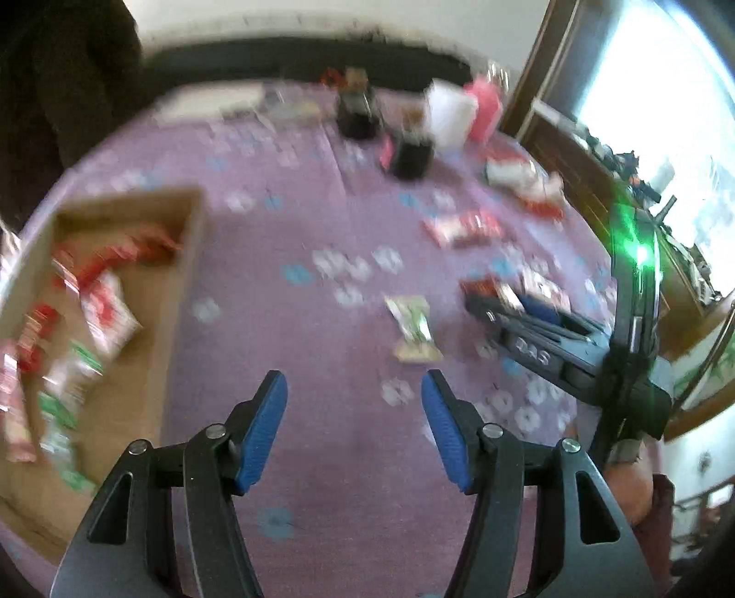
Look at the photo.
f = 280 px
please estimate depth for the spot at pixel 235,177
(A) 5.9 in
(B) 18.9 in
(C) 10.5 in
(D) 34.0 in
C
Given the spot at pixel 439,463 and the spot at pixel 309,496, return the one farther from the camera.
(A) the spot at pixel 309,496
(B) the spot at pixel 439,463
B
The spot at pixel 376,285 closer than 20 in to the lens?
(A) No
(B) Yes
B
